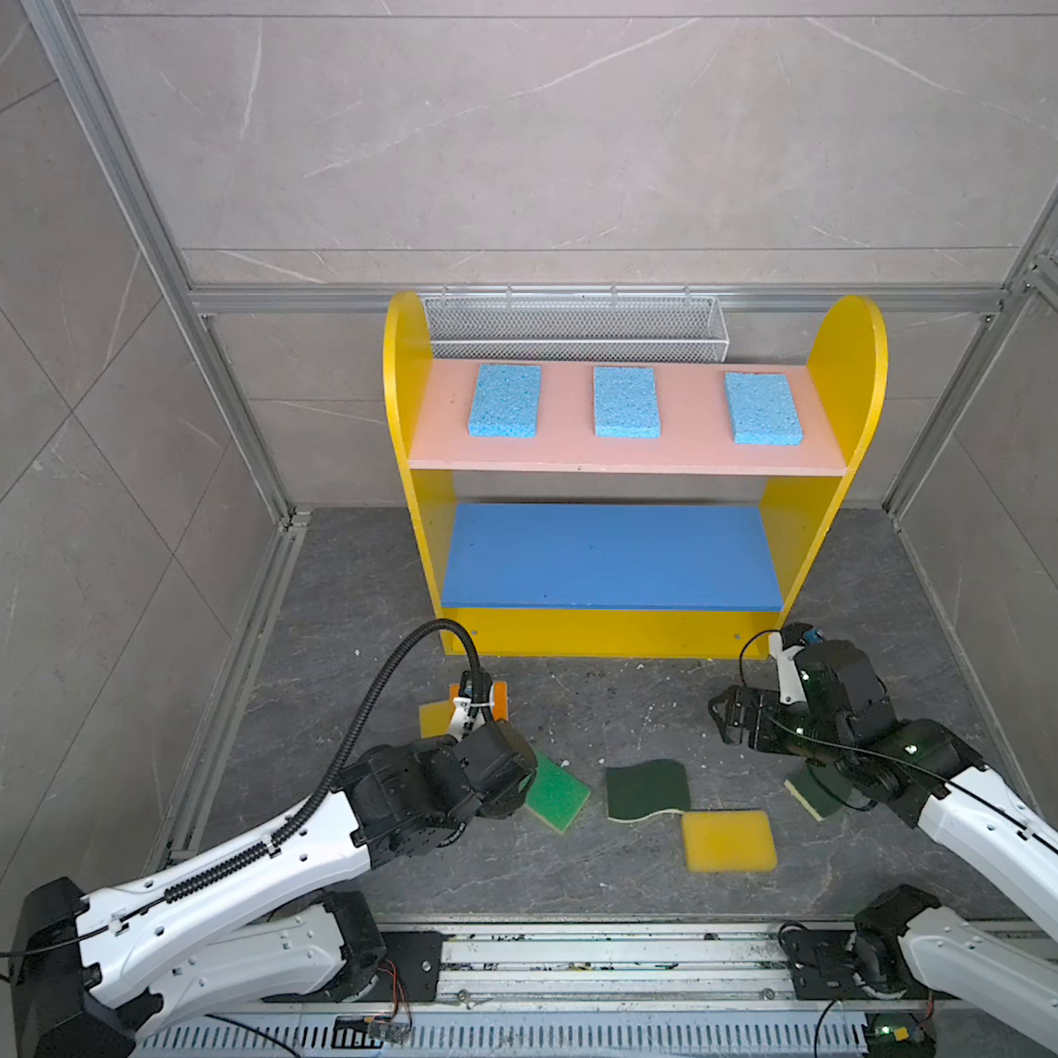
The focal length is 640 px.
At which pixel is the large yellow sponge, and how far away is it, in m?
(713, 841), 0.828 m
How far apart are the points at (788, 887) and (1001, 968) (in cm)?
28.2
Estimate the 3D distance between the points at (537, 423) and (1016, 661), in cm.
81.3
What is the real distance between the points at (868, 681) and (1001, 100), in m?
0.723
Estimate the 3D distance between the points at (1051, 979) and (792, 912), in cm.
31.2
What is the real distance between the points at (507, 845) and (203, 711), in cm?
54.3
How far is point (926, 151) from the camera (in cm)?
80.2
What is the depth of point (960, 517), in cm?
108.5
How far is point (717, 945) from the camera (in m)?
0.771
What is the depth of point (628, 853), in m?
0.837
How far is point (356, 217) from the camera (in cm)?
85.7
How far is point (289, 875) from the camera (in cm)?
46.0
